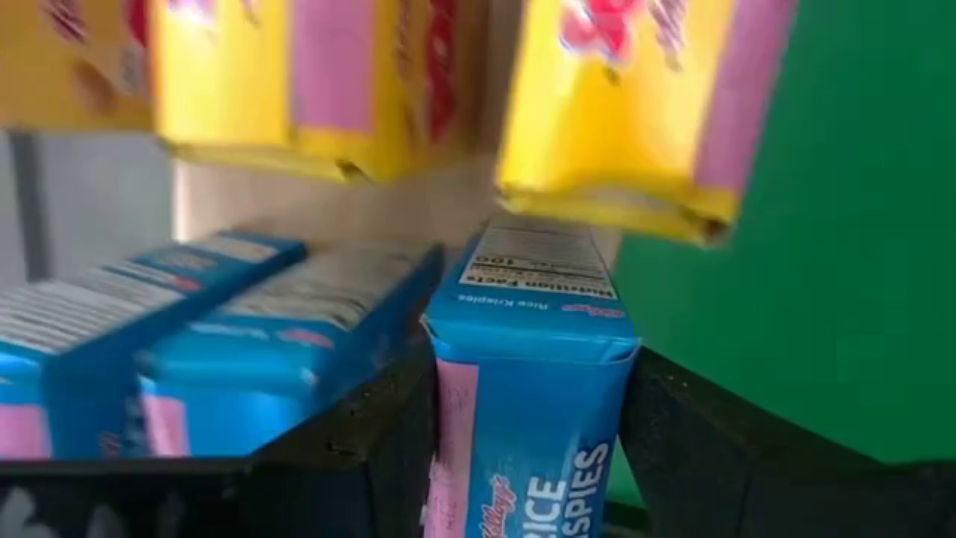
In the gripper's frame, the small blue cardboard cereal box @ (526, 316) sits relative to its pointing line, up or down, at 1.6 centimetres up.
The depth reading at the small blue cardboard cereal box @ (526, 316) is 9.3 centimetres.
